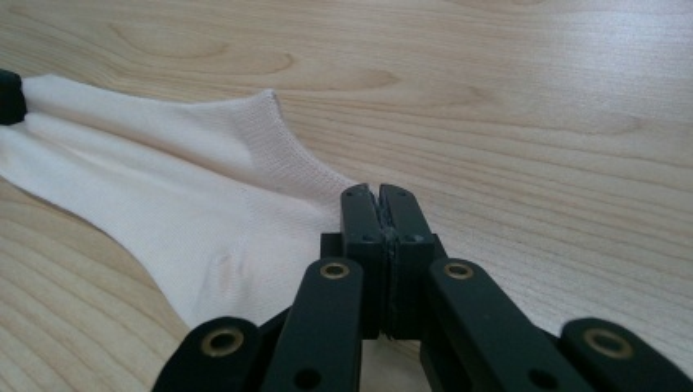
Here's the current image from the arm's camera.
Input: Taking depth into account, what's the distance between the surface at (368,368) and the surface at (662,142)?
Output: About 11.0 cm.
Input: Estimate the distance between the camera and the surface at (662,142).
Output: About 10.7 cm.
Input: Looking at this photo, is the surface at (317,142) farther from the camera than the surface at (169,98)? True or false?
Output: False.
Input: Give me the range from the camera to the surface at (66,267).
Output: About 13.7 cm.
Input: Estimate the distance between the camera and the surface at (677,252).
Output: About 9.3 cm.
Input: Which has the larger depth value, the surface at (108,242) or the surface at (368,368)?
Output: The surface at (108,242).
